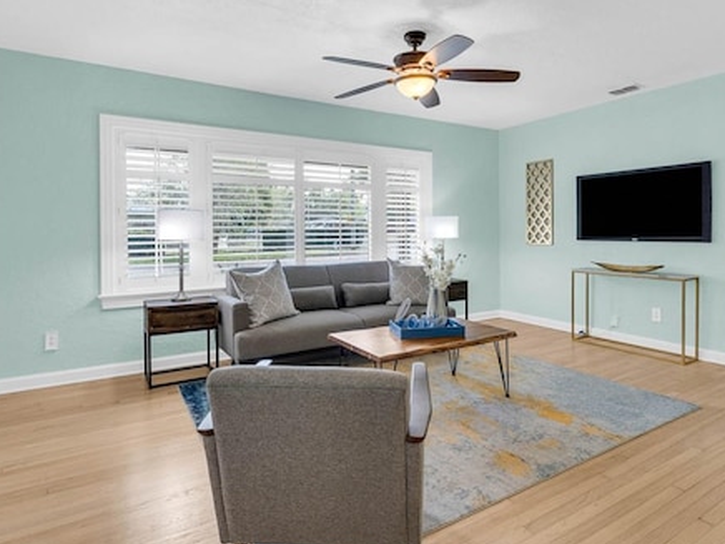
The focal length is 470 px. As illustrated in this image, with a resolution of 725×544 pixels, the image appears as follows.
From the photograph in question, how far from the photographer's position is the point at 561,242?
5.61 m

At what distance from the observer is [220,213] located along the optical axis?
4303 millimetres

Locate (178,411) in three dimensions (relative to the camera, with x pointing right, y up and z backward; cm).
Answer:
(-124, -93, -317)

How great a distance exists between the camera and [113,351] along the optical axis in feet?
12.7

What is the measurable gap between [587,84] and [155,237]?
418cm

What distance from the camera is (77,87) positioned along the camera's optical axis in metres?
3.59

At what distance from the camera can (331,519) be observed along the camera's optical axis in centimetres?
154

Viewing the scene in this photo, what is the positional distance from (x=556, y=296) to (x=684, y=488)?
11.8 ft

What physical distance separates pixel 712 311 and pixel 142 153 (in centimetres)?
524

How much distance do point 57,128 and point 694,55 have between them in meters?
5.06

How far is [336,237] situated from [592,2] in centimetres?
309

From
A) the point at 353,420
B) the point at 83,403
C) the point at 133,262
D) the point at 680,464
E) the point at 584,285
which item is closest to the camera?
the point at 353,420

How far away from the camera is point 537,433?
284 cm

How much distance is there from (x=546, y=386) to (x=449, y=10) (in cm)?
274

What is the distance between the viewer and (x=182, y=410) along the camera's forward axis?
320 centimetres

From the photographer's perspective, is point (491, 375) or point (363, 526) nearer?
point (363, 526)

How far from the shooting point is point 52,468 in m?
2.43

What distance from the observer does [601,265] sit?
486 cm

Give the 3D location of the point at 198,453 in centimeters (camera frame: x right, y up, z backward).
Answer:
(-90, -98, -259)

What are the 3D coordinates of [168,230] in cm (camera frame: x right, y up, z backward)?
(-153, 34, -362)

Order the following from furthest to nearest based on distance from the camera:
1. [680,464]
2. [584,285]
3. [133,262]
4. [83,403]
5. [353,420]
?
[584,285], [133,262], [83,403], [680,464], [353,420]

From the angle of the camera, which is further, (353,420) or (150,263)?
(150,263)
